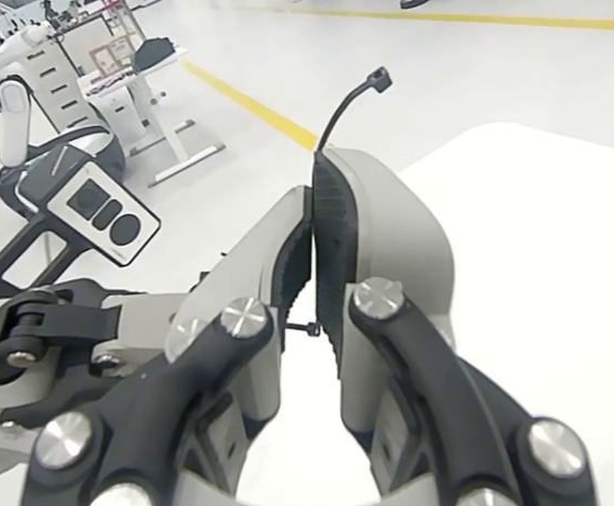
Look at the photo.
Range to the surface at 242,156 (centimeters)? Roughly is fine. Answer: 259 cm
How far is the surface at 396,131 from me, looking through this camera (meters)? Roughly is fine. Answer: 2.23 m
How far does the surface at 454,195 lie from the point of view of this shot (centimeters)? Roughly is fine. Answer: 59 cm
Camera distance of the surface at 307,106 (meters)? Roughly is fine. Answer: 2.80 m
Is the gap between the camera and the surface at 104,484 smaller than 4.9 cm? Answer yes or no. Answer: no
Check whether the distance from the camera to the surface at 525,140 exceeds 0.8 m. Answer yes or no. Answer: no
